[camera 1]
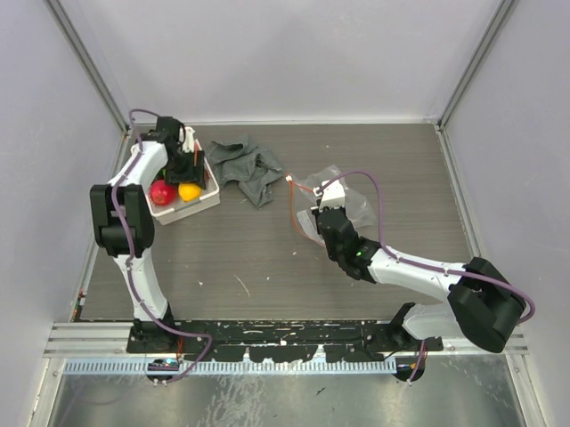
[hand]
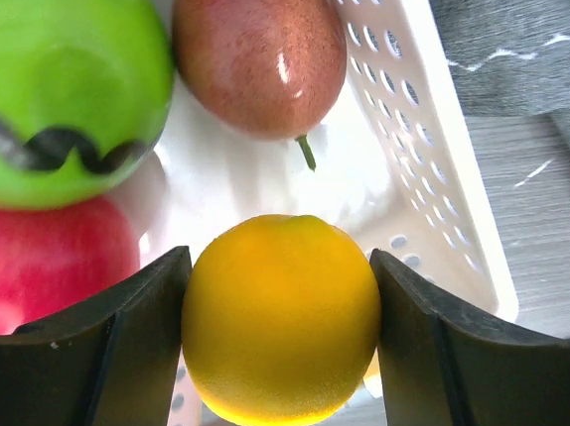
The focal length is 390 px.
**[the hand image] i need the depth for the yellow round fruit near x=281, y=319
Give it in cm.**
roughly 10.2 cm

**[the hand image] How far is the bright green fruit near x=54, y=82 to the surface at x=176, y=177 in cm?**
roughly 9.8 cm

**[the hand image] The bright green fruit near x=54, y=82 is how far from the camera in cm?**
roughly 9.0 cm

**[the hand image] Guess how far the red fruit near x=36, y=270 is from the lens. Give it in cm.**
roughly 12.1 cm

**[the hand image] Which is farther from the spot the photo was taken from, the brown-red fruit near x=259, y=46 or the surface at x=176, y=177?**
the surface at x=176, y=177

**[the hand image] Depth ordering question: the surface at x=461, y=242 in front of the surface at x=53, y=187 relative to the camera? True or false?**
false

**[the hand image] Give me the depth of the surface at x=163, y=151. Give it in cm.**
roughly 17.9 cm

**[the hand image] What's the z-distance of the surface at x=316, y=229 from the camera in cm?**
roughly 11.8 cm

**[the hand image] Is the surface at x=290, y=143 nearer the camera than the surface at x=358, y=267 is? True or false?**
false

